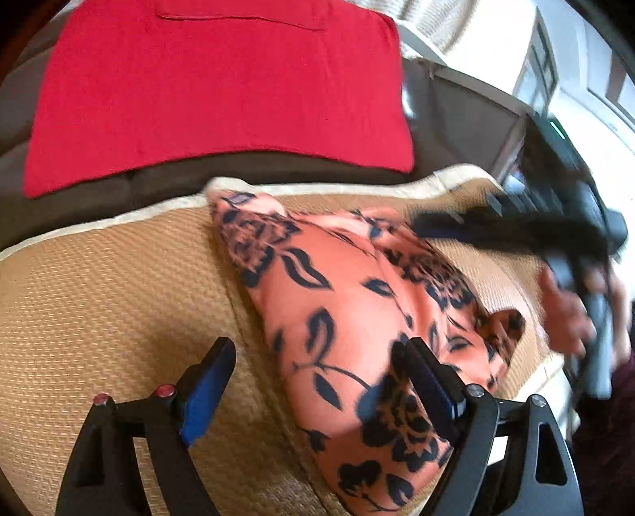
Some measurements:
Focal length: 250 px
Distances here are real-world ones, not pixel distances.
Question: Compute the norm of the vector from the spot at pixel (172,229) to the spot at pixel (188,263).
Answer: 60 millimetres.

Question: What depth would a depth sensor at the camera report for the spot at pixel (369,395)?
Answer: 100 millimetres.

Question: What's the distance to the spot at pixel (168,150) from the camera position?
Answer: 338 millimetres.

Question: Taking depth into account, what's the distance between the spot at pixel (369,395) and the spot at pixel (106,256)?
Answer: 272 millimetres.

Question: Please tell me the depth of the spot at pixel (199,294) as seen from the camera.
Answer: 201 millimetres.

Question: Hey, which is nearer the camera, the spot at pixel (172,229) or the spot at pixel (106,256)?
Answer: The spot at pixel (106,256).

